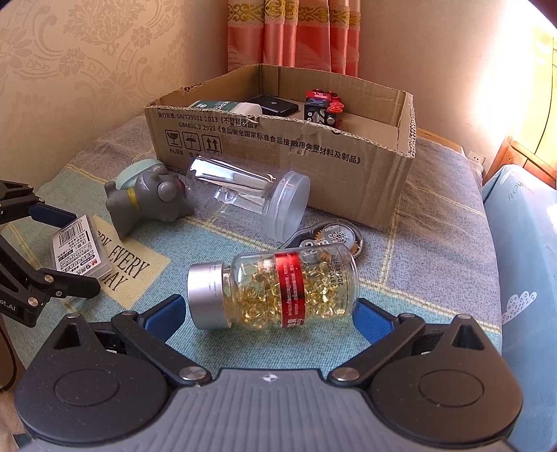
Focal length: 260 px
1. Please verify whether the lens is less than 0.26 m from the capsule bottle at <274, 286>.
Yes.
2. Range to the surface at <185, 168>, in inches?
Approx. 10.1 in.
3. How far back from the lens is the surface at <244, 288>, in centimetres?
Approx. 13.4 cm.
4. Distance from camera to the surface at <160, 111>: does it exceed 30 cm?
No.
